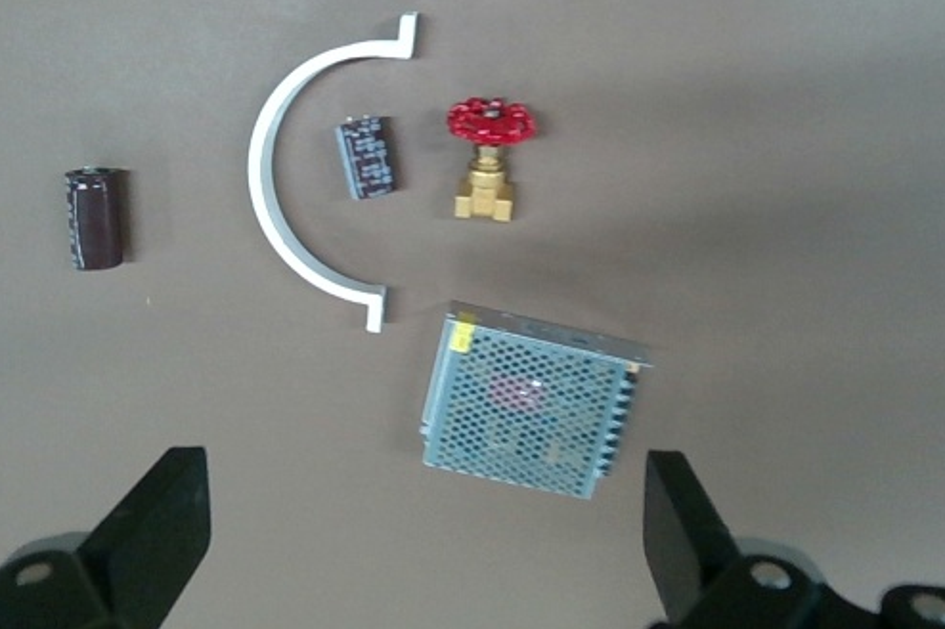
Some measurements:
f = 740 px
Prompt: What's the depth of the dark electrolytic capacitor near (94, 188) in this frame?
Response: Its depth is about 18.1 in.

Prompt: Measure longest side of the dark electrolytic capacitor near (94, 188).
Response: I'd say 2.5 in.

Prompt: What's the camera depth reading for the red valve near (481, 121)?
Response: Close to 17.0 in.

